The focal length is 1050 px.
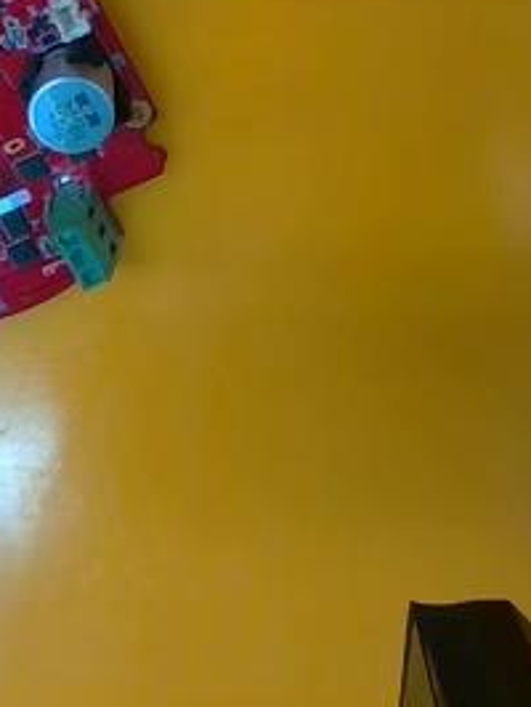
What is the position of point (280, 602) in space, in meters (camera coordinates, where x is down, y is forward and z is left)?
(0.062, 0.284, -0.003)

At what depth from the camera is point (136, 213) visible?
22.4 cm

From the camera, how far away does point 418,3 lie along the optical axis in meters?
0.204

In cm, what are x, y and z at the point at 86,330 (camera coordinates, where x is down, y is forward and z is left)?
(-0.5, 23.9, 4.1)

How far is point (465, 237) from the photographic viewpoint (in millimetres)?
232

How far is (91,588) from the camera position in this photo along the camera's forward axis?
0.278m

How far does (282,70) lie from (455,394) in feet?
0.293

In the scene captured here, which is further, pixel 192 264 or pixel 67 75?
pixel 192 264

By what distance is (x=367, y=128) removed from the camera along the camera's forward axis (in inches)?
8.55

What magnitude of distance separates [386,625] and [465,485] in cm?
4.8

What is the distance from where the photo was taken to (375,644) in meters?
0.293

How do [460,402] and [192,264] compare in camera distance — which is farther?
[460,402]

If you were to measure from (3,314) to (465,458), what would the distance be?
0.115 meters

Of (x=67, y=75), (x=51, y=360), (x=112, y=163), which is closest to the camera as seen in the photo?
(x=67, y=75)

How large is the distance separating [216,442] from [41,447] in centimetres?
4.2

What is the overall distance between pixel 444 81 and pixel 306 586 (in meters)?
0.135

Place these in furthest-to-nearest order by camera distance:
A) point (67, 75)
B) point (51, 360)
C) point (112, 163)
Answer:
point (51, 360), point (112, 163), point (67, 75)

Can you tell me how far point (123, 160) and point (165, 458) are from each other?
0.259 ft

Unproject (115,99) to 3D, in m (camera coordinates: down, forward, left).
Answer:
(-0.050, 0.201, 0.030)

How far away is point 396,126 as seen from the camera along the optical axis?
217 mm

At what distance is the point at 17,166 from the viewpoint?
0.207 m

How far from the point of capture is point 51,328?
0.238 meters
